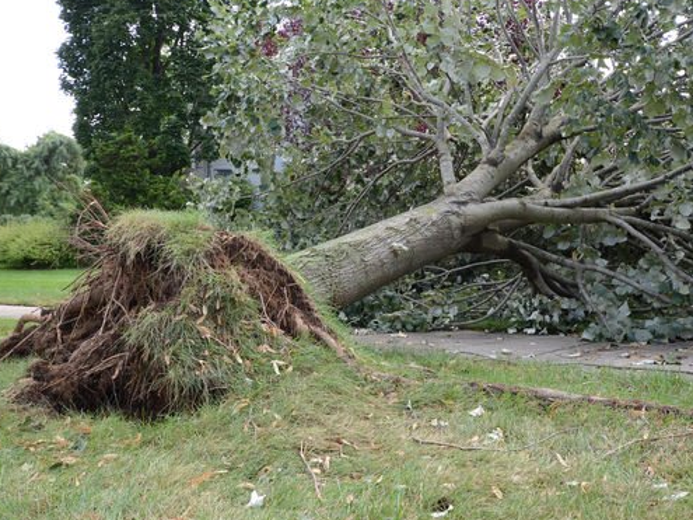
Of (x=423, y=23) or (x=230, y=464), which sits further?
(x=423, y=23)

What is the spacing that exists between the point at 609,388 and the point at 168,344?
6.71 feet

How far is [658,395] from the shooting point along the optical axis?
126 inches

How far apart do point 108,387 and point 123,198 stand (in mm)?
14185

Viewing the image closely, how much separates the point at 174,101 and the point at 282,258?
21.7 metres

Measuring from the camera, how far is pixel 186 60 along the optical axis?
24492mm

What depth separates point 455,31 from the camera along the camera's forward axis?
14.1 ft

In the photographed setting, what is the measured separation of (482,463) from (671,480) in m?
0.56

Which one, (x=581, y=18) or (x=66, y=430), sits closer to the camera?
(x=66, y=430)

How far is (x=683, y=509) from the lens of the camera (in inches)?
74.5

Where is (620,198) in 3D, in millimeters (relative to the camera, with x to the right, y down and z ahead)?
(2090, -469, 5415)

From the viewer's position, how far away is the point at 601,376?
3.68 meters

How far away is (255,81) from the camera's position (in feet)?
17.8

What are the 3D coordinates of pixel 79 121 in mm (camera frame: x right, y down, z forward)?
(-9363, -4854, 25098)

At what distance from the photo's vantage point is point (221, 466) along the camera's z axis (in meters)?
2.39

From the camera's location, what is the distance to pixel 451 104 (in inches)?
228

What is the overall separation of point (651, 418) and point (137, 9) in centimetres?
2479

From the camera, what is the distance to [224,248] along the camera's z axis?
11.6ft

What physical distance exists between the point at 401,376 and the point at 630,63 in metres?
2.15

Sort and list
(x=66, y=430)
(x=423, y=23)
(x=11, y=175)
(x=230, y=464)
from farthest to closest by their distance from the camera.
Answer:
(x=11, y=175) → (x=423, y=23) → (x=66, y=430) → (x=230, y=464)

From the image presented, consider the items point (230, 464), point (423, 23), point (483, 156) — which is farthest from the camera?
point (483, 156)

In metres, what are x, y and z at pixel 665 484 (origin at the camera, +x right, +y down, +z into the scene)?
(0.92, 0.65, 2.05)

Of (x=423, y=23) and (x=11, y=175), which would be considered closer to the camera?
(x=423, y=23)
